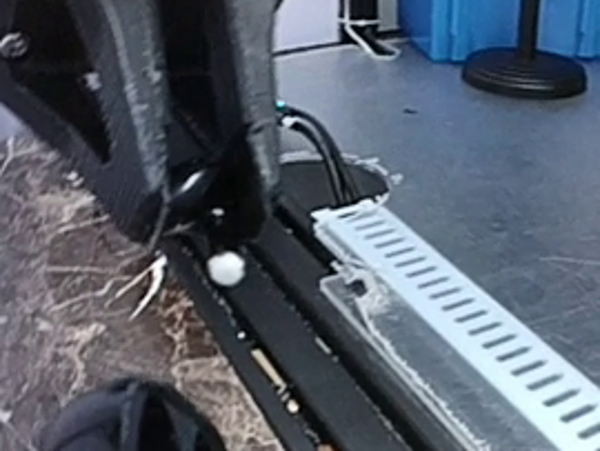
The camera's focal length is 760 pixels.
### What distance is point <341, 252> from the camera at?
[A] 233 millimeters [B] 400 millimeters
B

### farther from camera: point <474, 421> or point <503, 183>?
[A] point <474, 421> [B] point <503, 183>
B

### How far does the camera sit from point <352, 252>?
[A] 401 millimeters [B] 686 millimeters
A

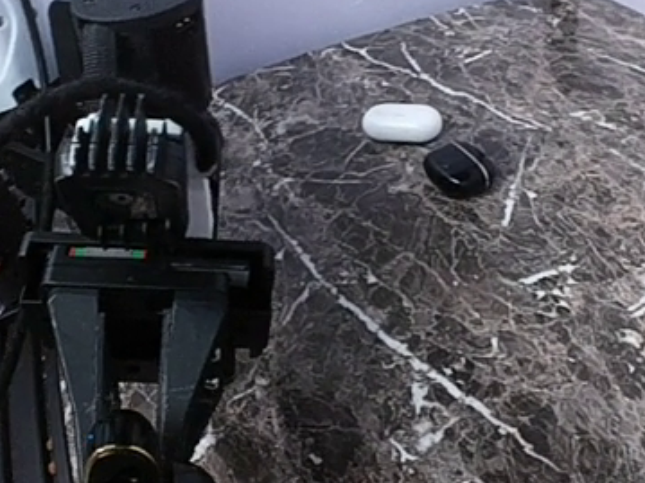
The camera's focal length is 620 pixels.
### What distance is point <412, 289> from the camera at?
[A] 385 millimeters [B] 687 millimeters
A

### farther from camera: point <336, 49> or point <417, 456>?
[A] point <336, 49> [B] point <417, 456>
A

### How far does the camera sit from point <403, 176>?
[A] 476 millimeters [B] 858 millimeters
A

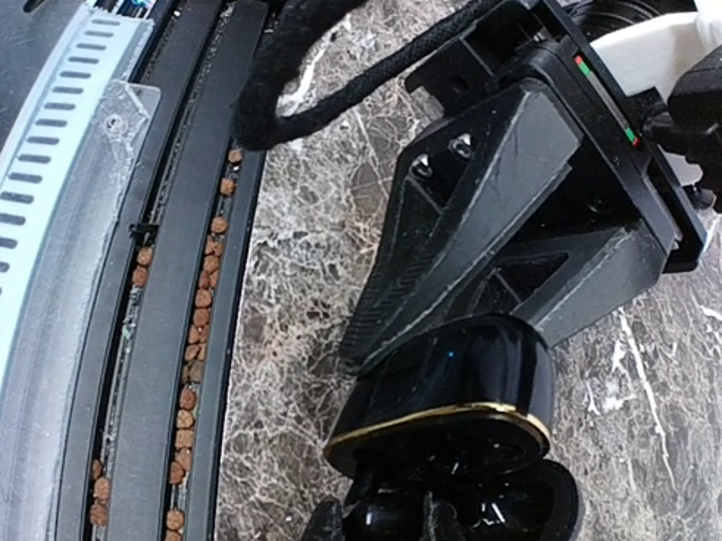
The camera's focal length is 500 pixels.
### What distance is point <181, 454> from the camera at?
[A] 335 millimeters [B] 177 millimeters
B

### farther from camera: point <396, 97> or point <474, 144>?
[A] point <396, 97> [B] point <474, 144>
A

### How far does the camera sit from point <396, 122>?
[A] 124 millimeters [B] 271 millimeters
B

